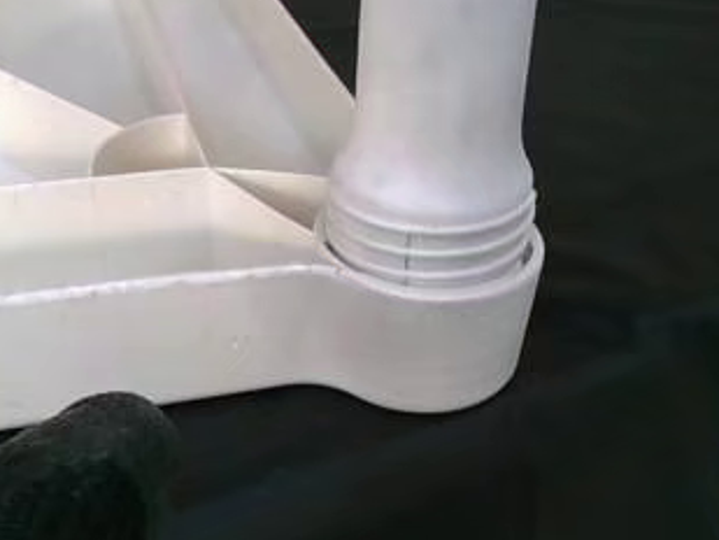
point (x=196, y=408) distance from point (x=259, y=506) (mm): 35
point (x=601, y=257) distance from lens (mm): 325
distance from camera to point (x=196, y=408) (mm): 246
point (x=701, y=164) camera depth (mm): 399
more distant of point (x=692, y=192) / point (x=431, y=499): point (x=692, y=192)
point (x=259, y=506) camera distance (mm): 223
